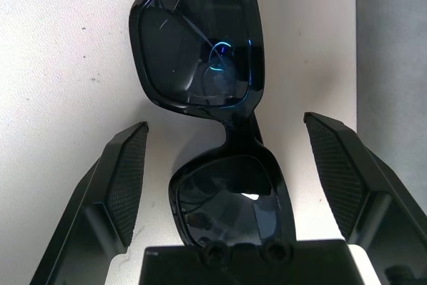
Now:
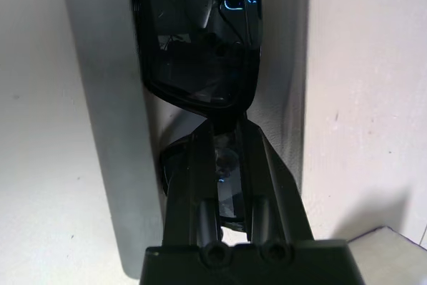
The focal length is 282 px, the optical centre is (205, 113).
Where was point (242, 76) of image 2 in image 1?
moved
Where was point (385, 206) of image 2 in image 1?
out of view
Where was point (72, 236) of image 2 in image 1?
[310, 219]
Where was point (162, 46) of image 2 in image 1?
moved
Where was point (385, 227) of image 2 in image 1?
out of view
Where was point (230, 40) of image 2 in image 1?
moved
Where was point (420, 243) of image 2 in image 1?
out of view
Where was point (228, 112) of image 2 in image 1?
moved
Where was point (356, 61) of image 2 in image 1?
out of view
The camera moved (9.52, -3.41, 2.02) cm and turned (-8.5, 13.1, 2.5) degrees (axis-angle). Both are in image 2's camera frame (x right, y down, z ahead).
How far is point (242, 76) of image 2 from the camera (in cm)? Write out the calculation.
In image 1: it moved, so can't triangulate
Depth ≈ 11.9 cm
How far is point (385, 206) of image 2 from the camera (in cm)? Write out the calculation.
In image 1: out of view, so can't triangulate
Depth ≈ 26.6 cm
